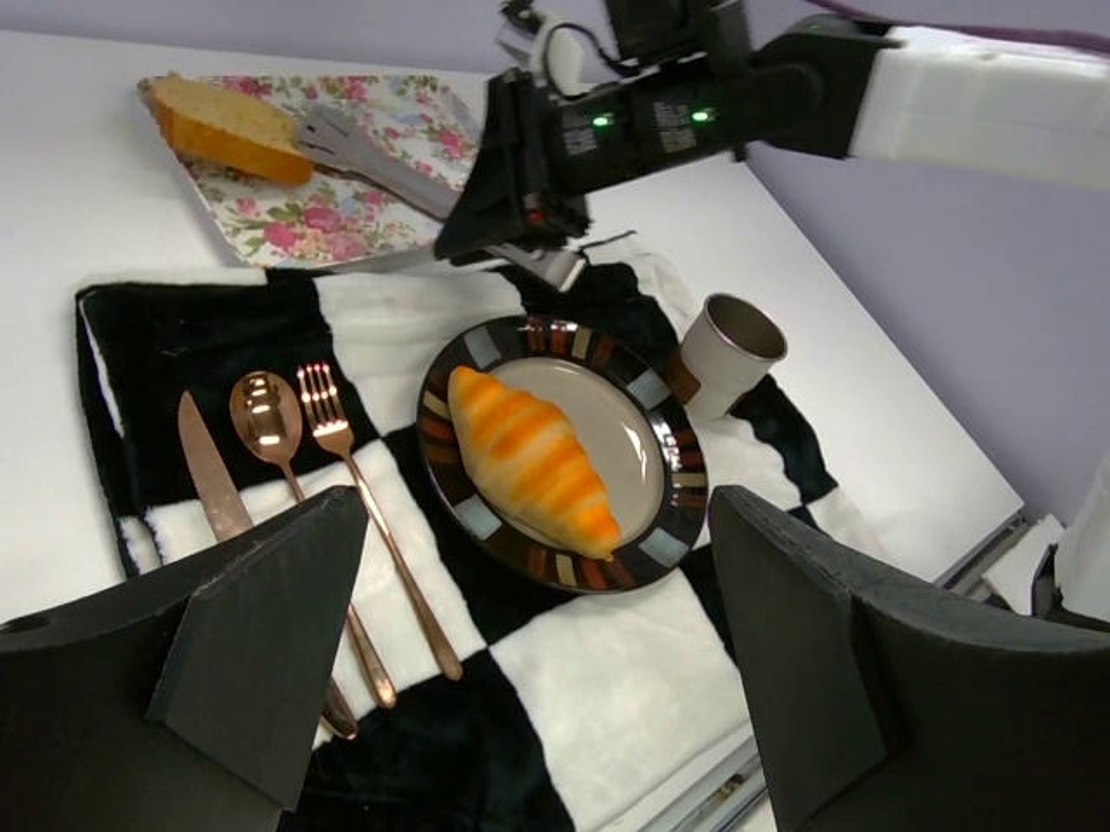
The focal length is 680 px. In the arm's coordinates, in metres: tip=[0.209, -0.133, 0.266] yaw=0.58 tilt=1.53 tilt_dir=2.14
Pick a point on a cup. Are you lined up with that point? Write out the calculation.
Cup: at (734, 345)
Spot straight below the gripper: (341, 737)
Offset right in the picture ≈ 0.226 m
Offset up in the picture ≈ 0.279 m
Picture right, in the arm's axes = (cos(yaw), sin(yaw)) = (cos(0.58), sin(0.58)) = (0.836, 0.548)
Picture up, in the arm's axes = (-sin(yaw), cos(yaw)) = (-0.548, 0.836)
Move = offset right × picture right + offset up × picture up = 0.226 × (0.836, 0.548) + 0.279 × (-0.548, 0.836) = (0.036, 0.357) m
New position = tip + move = (0.209, -0.133) + (0.036, 0.357) = (0.245, 0.224) m
Distance to move = √(0.036² + 0.357²) = 0.359 m
Lined up (within 0.02 m)? 0.359 ≥ 0.02, so no
